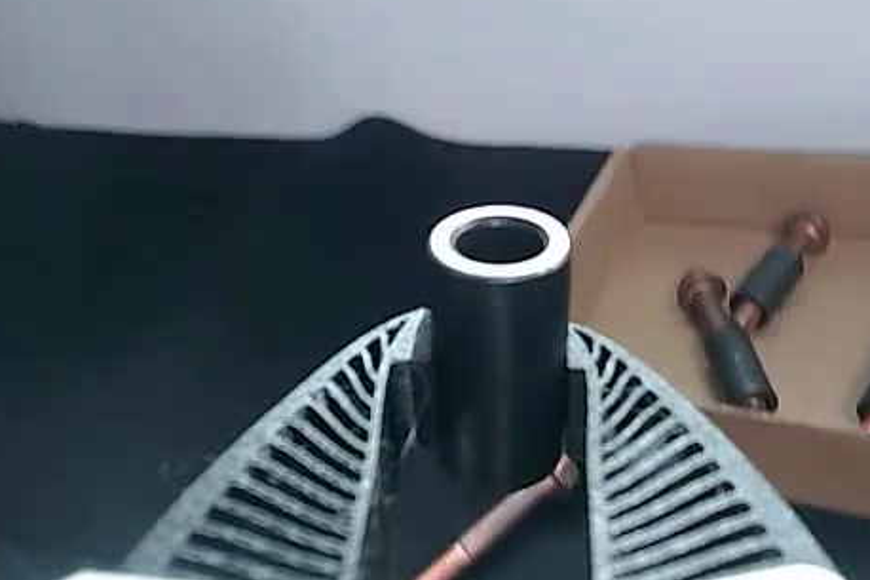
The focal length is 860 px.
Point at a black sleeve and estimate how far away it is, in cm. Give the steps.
Pixel: (496, 377)
Edge pixels: (433, 351), (564, 356)
Size in pixels = √((564 − 433)² + (356 − 351)²) = 131 px
Physical size ≈ 1.9 cm
Depth = focal length × physical size ÷ size in pixels = 860 × 1.9 ÷ 131 = 12.5 cm
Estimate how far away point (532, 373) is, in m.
0.119
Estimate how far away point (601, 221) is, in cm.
37.8
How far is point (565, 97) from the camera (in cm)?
48.6
